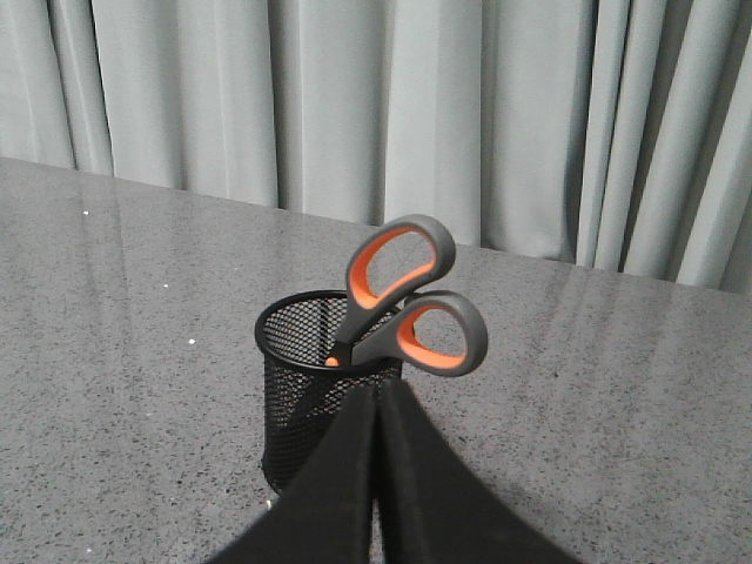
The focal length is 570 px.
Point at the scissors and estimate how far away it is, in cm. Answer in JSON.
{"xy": [395, 340], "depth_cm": 27.0}
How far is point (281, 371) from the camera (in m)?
0.298
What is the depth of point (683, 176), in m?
0.627
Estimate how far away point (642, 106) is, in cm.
60.8
